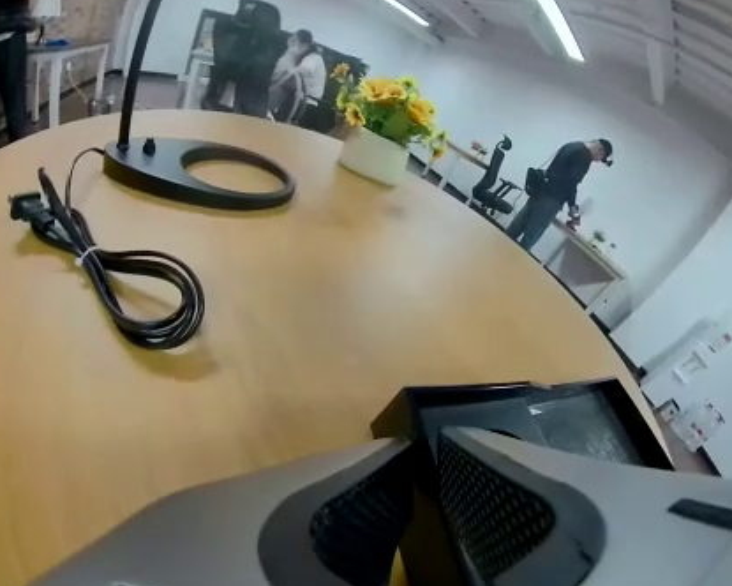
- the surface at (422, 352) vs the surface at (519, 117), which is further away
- The surface at (519, 117)
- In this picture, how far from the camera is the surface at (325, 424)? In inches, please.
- 5.4 in
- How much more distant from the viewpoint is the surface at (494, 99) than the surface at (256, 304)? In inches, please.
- 118.9 in
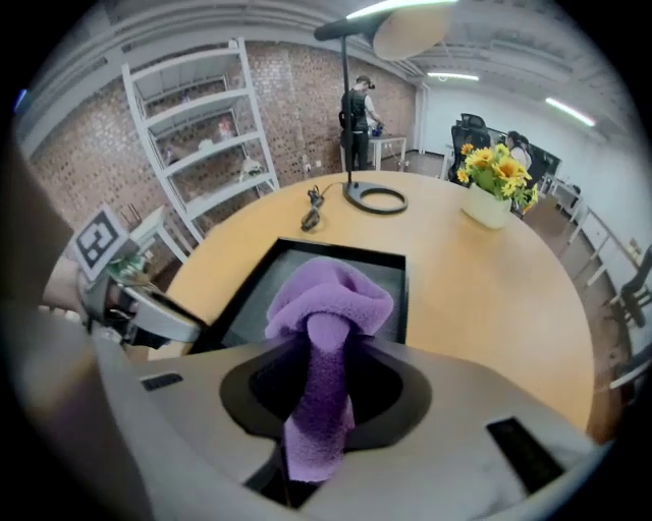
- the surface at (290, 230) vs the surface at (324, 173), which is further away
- The surface at (324, 173)
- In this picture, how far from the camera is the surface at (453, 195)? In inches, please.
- 14.9 in
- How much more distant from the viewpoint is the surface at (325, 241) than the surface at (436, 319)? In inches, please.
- 5.3 in
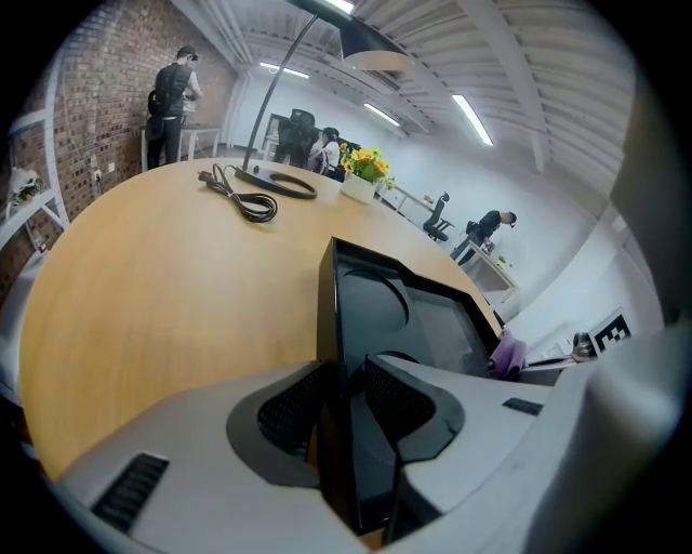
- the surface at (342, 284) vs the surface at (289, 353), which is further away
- The surface at (342, 284)
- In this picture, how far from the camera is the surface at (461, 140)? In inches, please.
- 109.3 in
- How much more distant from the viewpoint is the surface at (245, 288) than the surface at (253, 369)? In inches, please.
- 1.7 in
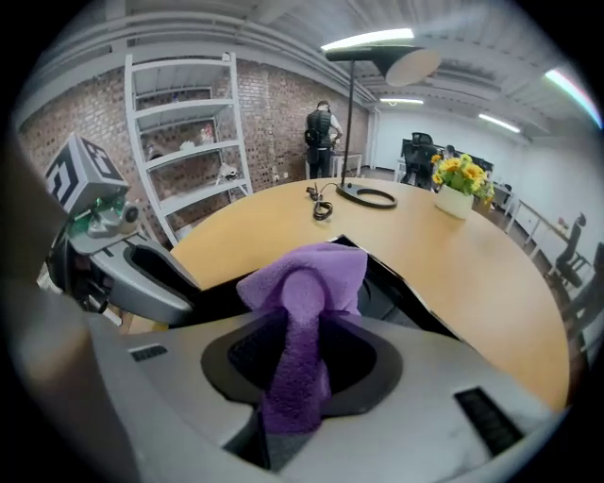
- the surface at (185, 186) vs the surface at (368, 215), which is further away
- The surface at (185, 186)
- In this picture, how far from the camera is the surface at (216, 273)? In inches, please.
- 7.8 in
